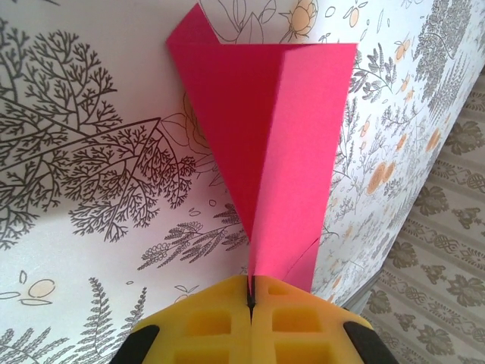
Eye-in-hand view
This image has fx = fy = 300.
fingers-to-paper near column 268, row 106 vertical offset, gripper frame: 55 mm up
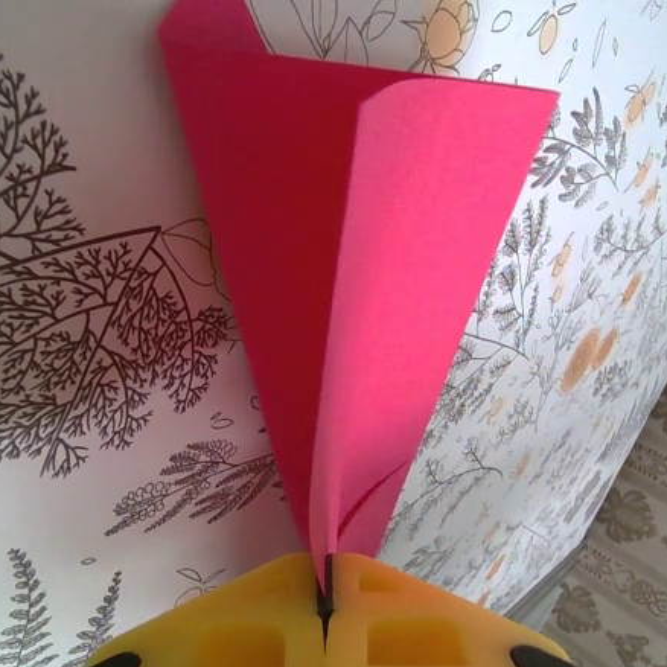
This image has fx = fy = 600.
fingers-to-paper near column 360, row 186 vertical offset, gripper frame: 58 mm up
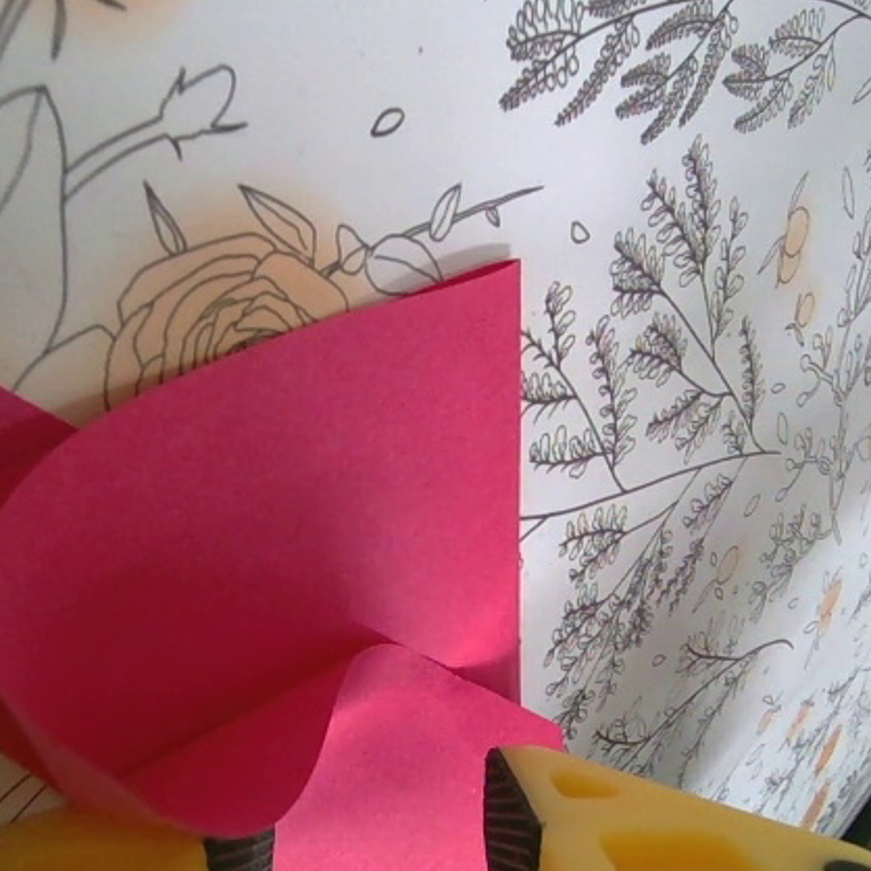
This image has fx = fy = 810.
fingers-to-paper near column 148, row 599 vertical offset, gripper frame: 30 mm up
